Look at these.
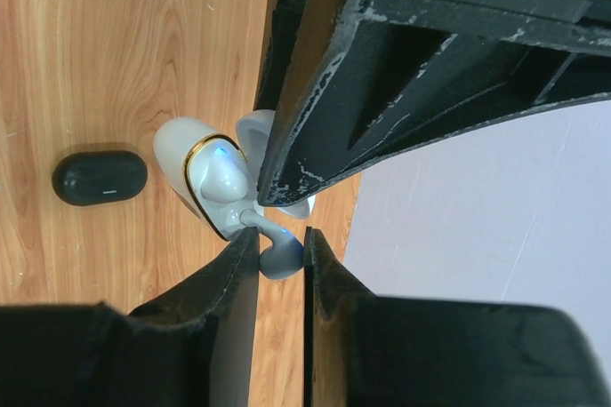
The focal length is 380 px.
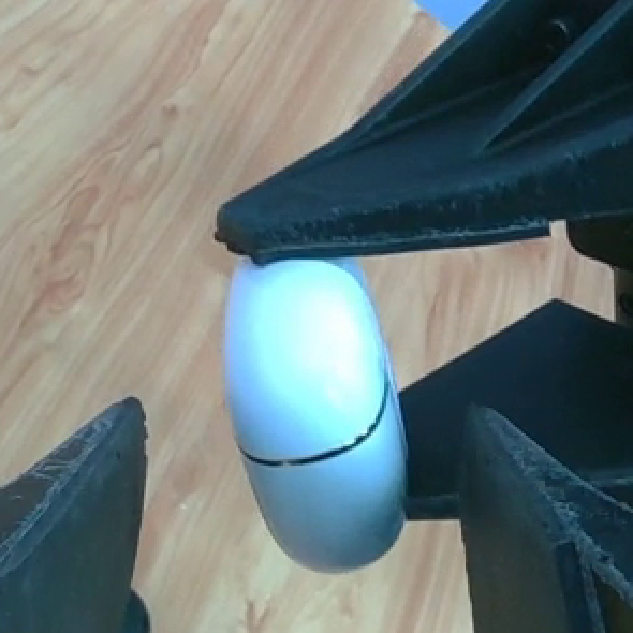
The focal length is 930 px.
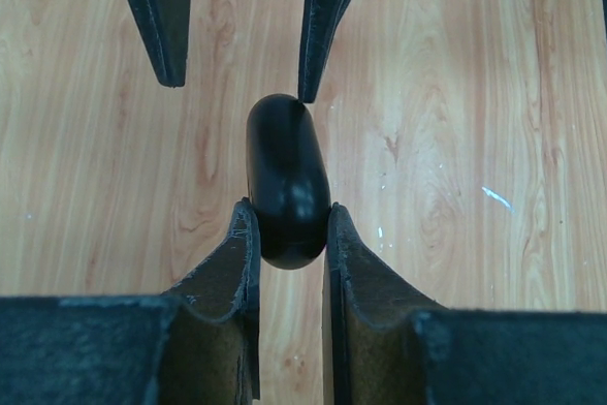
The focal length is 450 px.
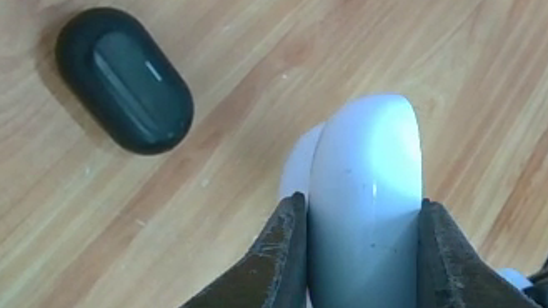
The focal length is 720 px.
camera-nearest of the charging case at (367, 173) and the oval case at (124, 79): The charging case
